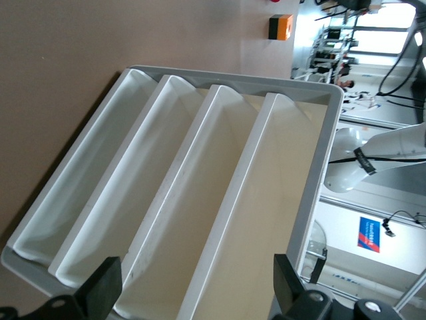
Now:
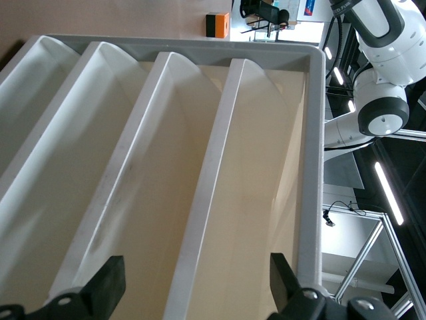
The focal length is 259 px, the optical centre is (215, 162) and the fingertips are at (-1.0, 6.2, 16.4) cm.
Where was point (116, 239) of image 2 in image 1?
[170, 222]
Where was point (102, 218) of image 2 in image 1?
[162, 207]
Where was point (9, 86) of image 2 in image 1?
[110, 106]
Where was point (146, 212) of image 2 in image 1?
[191, 205]
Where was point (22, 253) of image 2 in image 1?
[111, 222]
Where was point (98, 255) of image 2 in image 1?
[158, 231]
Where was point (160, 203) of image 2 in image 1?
[203, 199]
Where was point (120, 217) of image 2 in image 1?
[173, 207]
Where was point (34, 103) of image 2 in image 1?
[124, 117]
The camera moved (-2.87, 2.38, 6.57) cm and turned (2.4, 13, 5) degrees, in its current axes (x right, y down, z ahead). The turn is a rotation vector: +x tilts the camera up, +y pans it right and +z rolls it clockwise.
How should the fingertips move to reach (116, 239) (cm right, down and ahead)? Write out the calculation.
In image 1: (170, 222)
Lens distortion: small
With the camera's turn undone = (170, 222) rotated by (-2.4, -13, -5) degrees = (112, 245)
Parallax in y = 245 - 239 = 6 px, too small to triangulate
Depth ≈ 17.6 cm
Right of the camera = (x - centre x) * depth / focal length = (116 - 215) * 17.6 / 259 = -6.7 cm
Down from the camera = (y - centre y) * depth / focal length = (239 - 162) * 17.6 / 259 = 5.2 cm
Offset = (right, down, depth) - fingertips = (-6.7, 5.2, 17.6) - (-1.0, 6.2, 16.4) = (-5.7, -1.0, 1.2) cm
Would closing now pinch that exact spot? no
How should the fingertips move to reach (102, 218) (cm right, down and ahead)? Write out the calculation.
In image 1: (162, 207)
Lens distortion: small, but the parallax is too slight for a reliable depth
Depth ≈ 16.3 cm
Right of the camera = (x - centre x) * depth / focal length = (102 - 215) * 16.3 / 259 = -7.1 cm
Down from the camera = (y - centre y) * depth / focal length = (218 - 162) * 16.3 / 259 = 3.5 cm
Offset = (right, down, depth) - fingertips = (-7.1, 3.5, 16.3) - (-1.0, 6.2, 16.4) = (-6.1, -2.7, -0.1) cm
Would closing now pinch that exact spot? no
